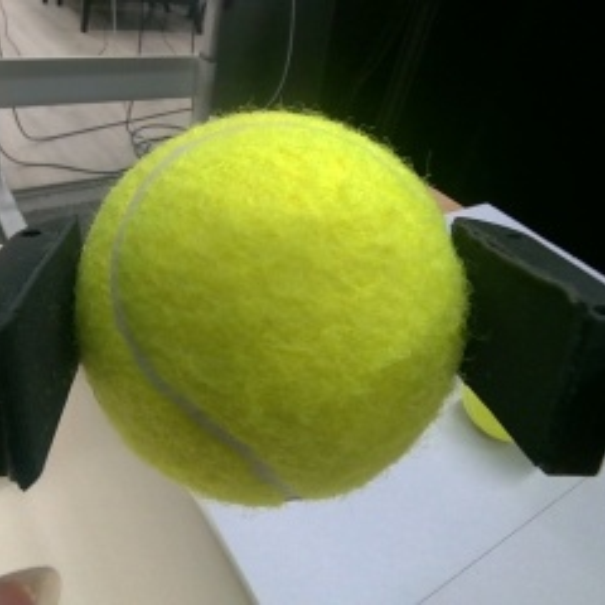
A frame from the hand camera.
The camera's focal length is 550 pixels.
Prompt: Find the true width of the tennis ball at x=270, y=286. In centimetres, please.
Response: 6.8 cm

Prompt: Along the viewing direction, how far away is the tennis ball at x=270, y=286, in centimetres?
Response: 8.2 cm

